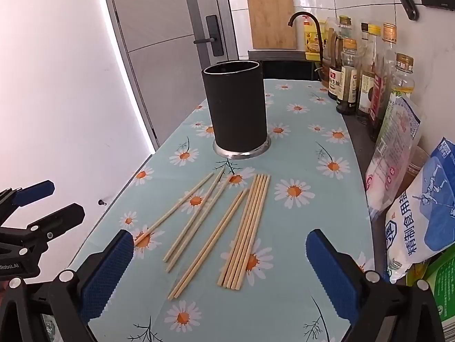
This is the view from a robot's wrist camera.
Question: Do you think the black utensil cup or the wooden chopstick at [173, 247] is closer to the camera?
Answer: wooden chopstick

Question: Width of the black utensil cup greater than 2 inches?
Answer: Yes.

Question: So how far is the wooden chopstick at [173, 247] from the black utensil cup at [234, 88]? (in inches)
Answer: 10.0

